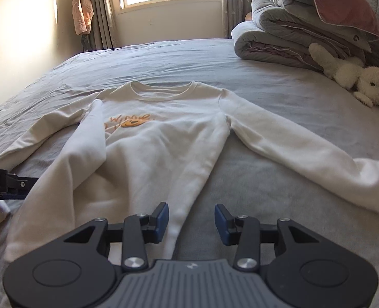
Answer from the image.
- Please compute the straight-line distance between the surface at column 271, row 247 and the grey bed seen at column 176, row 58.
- Around 74.3cm, point to point.
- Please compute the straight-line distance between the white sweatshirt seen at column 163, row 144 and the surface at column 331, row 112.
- Around 35.0cm, point to point.
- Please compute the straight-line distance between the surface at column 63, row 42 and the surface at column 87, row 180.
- Around 255.7cm, point to point.
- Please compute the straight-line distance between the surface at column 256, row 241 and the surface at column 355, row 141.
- Around 31.3cm, point to point.
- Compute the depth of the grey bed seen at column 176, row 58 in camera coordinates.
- Its depth is about 70.4cm.
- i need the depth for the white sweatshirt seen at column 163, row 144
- Roughly 22.0cm from the viewpoint.
